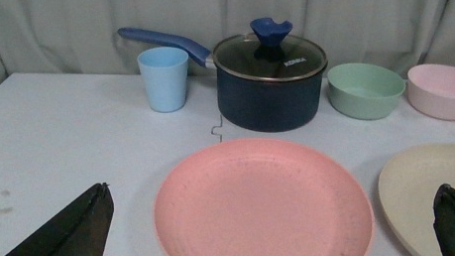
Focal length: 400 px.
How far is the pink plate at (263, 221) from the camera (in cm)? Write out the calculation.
Physical span ≈ 22.1 cm
Edge pixels: (155, 222), (373, 222)
Apparent span = 373 − 155 = 218 px
Depth = focal length × physical span / apparent span = 400 × 22.1 / 218 = 40.6 cm
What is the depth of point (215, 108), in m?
0.630
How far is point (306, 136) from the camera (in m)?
0.574
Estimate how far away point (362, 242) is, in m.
0.386
